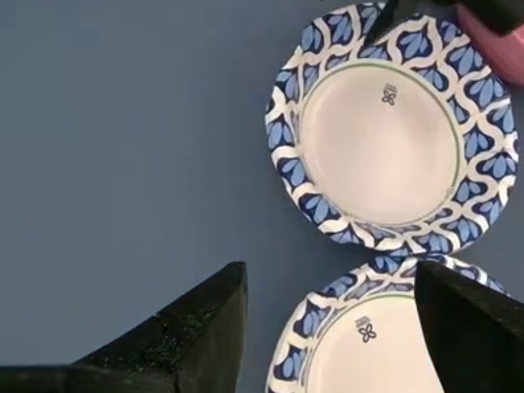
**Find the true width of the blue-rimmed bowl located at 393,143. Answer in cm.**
18.5 centimetres.

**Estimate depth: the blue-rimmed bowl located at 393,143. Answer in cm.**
33.8 centimetres.

